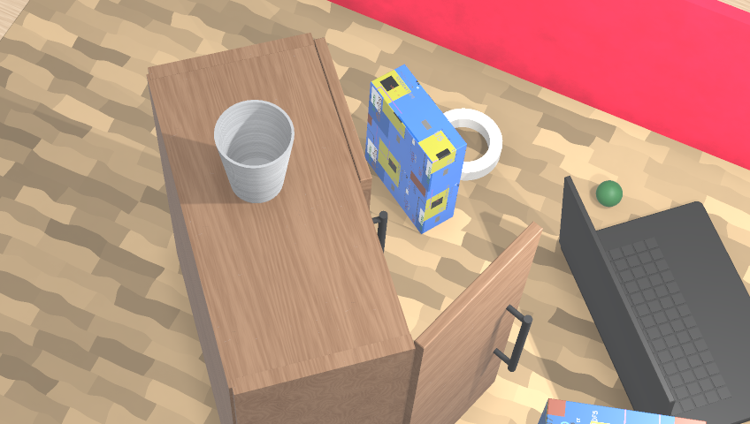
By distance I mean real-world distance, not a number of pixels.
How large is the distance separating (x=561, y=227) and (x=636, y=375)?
0.854 ft

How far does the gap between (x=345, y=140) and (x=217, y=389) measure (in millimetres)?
387

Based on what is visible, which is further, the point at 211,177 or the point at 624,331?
the point at 624,331

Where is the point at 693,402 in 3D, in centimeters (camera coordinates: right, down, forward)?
(44.3, 26.5, 199.6)

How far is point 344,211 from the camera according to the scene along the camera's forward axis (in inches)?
63.04

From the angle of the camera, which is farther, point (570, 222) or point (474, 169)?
point (474, 169)

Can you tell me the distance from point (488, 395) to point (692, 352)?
29.7 cm

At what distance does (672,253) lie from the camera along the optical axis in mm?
2106

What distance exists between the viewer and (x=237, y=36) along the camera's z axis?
7.448 ft

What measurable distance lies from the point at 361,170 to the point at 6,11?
1.687 m

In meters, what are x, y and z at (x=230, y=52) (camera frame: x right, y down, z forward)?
(-0.171, -0.189, 1.696)

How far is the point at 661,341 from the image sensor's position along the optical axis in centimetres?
203.7

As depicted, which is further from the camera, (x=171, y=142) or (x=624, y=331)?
(x=624, y=331)

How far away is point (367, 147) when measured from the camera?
2.138 m

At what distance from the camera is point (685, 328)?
2.049m

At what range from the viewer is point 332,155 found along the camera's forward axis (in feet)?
5.365

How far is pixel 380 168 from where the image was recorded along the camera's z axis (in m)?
2.131
